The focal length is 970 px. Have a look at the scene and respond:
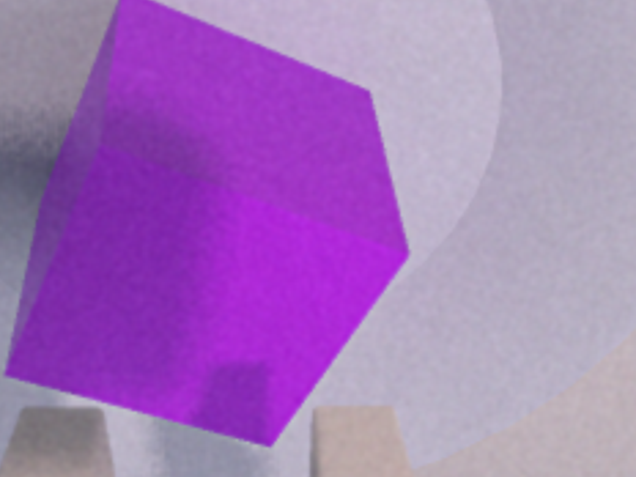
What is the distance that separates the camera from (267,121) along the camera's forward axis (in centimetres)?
15.7

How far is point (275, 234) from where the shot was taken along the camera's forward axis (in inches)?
5.60

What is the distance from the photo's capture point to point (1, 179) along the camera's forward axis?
190 millimetres

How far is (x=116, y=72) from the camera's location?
146mm

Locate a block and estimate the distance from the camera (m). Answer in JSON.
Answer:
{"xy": [206, 228], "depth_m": 0.140}
